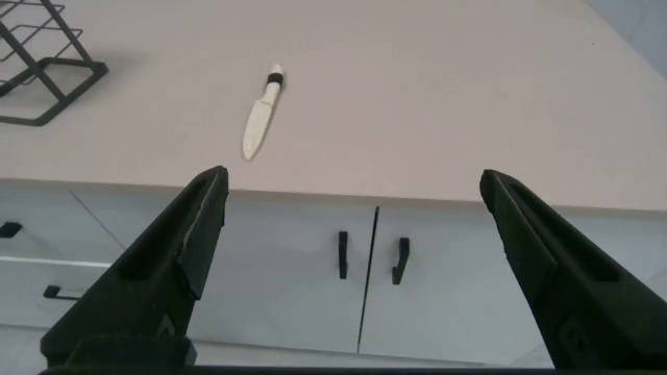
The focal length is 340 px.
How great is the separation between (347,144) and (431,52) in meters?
0.271

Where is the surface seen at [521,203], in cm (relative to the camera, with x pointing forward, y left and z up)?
(10.4, -5.8, -0.6)

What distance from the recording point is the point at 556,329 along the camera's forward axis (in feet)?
0.279

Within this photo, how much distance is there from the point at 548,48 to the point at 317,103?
0.420 m

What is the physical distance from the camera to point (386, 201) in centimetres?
39.2

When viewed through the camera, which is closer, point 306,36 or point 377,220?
point 377,220

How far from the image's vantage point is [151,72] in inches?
22.08

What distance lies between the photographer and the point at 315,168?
418 mm

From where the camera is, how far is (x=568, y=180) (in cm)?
39.9

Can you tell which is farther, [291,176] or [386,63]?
[386,63]

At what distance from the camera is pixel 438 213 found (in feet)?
1.388

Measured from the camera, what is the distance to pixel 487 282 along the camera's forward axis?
1.760 feet

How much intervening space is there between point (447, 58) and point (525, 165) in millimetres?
248

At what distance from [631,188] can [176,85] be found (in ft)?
2.058

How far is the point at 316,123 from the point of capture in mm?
470

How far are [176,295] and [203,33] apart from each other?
2.223 ft

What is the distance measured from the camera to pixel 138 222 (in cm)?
49.2

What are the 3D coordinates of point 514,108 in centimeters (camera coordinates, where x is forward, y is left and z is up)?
(48.2, -25.7, 10.9)

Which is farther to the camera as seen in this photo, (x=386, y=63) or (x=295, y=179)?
(x=386, y=63)

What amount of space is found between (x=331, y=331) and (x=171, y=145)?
540 millimetres

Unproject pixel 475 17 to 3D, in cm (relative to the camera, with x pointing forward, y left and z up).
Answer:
(66.9, -28.2, 33.2)
